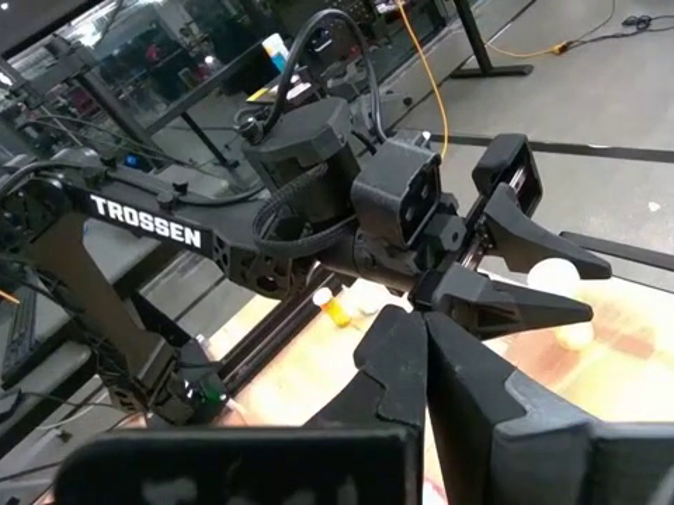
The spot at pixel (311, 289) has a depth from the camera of 0.747 m.
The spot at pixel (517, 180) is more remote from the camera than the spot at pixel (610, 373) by 0.061 m.
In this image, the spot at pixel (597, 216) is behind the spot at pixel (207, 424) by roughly 1.002 m.
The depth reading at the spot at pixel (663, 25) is 2.365 m.
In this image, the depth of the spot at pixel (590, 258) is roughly 0.271 m.
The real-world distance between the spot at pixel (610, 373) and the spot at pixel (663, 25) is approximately 3.017 m.
